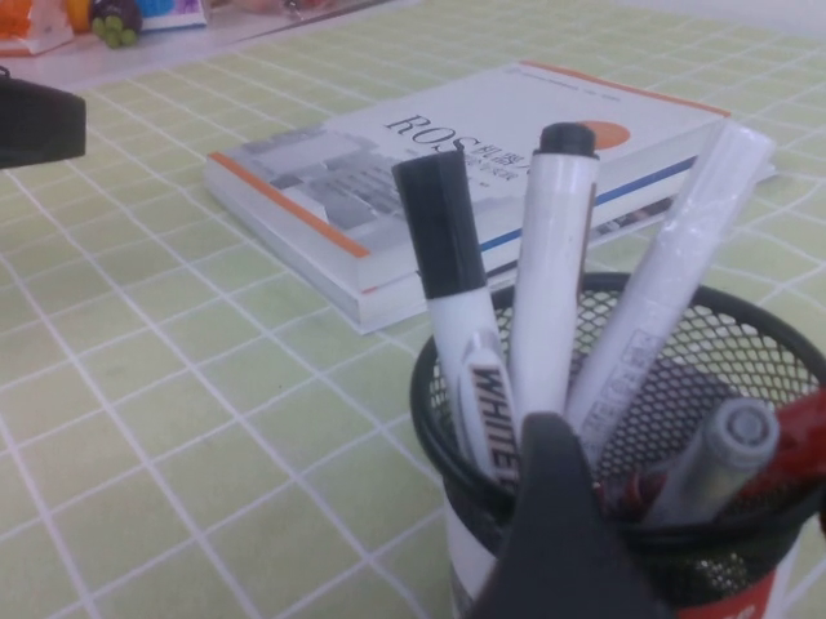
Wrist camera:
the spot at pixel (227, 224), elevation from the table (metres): 0.000
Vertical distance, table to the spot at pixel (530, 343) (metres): 0.095
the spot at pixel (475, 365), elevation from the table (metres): 0.100
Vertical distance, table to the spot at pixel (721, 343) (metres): 0.086
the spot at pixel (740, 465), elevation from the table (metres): 0.126
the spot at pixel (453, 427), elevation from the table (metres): 0.085
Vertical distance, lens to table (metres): 0.204
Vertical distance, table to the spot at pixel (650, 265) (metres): 0.109
